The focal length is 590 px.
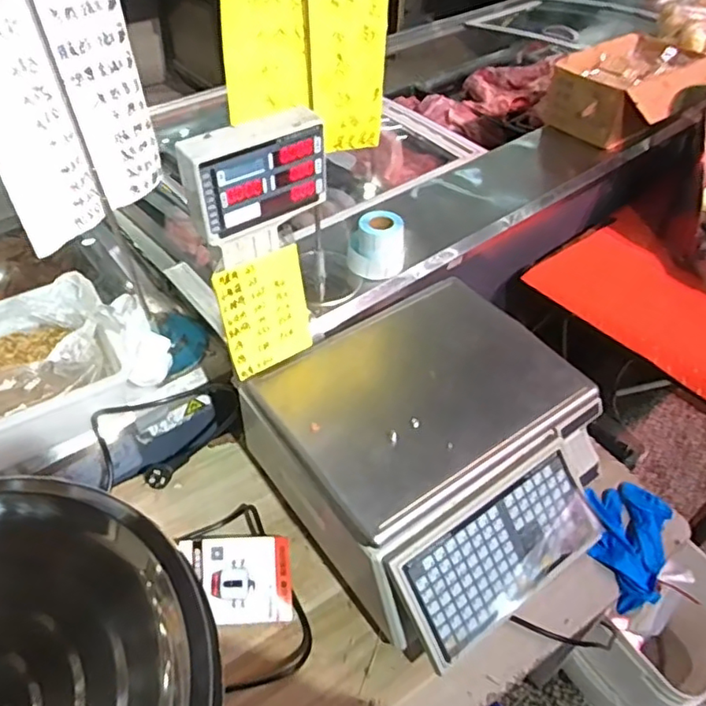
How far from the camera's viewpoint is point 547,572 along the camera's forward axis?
70.2cm

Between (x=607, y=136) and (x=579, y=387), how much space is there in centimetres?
83.9

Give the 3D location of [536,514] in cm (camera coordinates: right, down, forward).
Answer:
(21.7, 19.1, 70.3)

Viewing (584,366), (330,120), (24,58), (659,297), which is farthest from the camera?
(584,366)

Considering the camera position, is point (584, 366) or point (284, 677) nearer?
point (284, 677)

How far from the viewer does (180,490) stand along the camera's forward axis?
2.810ft

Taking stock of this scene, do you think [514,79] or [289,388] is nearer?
[289,388]

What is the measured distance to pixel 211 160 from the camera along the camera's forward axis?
0.560 m

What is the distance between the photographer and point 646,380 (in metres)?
1.876

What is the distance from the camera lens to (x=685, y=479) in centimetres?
173.0

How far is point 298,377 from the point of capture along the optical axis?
754mm

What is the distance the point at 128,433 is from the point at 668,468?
1.551 m

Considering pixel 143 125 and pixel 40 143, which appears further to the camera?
pixel 143 125

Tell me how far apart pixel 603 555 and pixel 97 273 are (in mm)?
1173

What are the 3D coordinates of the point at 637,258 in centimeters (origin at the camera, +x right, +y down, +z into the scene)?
(63.8, -21.3, 133.3)

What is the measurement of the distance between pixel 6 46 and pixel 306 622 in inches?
27.50

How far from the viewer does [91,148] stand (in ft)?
2.255

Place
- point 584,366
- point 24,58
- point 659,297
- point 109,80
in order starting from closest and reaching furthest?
point 24,58 < point 109,80 < point 659,297 < point 584,366

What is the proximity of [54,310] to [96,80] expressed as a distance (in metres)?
0.327

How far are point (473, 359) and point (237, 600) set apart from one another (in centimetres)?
42.5

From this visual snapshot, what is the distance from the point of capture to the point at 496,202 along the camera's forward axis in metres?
1.174

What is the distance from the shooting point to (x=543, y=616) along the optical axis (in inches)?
29.60

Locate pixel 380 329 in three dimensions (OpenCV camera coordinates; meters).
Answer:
(0.038, -0.031, 0.801)
